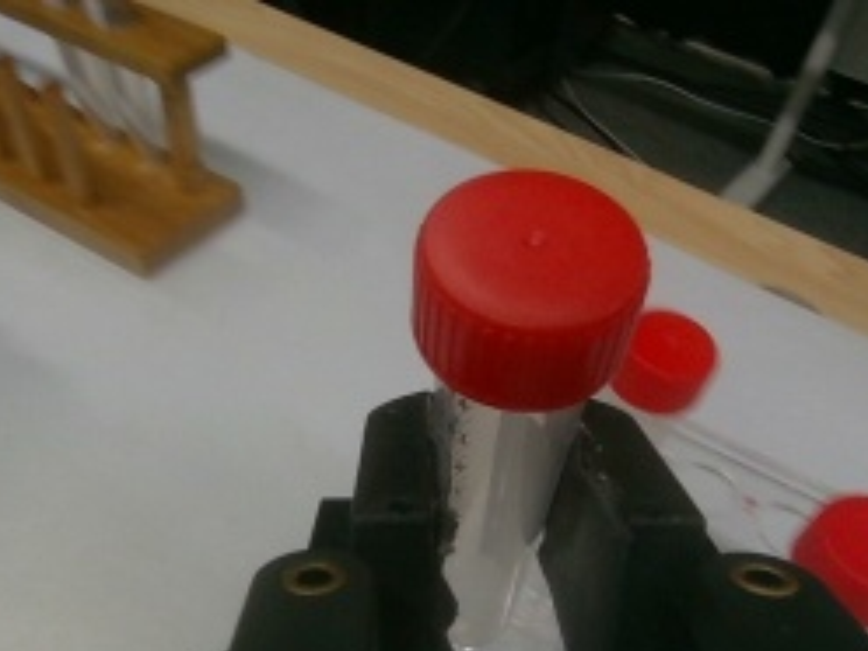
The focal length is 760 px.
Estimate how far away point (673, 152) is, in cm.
165.8
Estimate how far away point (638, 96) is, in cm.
181.2
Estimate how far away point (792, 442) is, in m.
0.310
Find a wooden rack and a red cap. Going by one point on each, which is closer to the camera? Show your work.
Wooden rack: pixel (127, 194), depth ≈ 35.2 cm
Red cap: pixel (530, 250), depth ≈ 6.2 cm
Depths: 6.2 < 35.2
Closer to the camera: red cap
